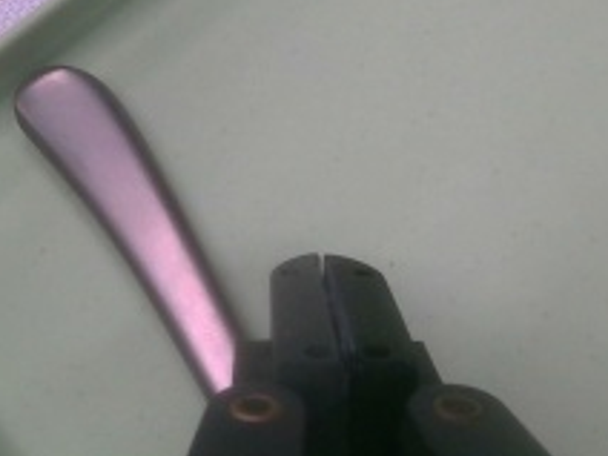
The metal utensil handle at 113,184 is how far from the camera? Measure in inches.
=> 4.5 inches
I want to know how far point 262,314 is from the camera. Measure in inches.
=> 3.9 inches
How far apart are point 491,121 and the metal utensil handle at 113,184 in real space, point to point? Measure in inches.
=> 2.9 inches
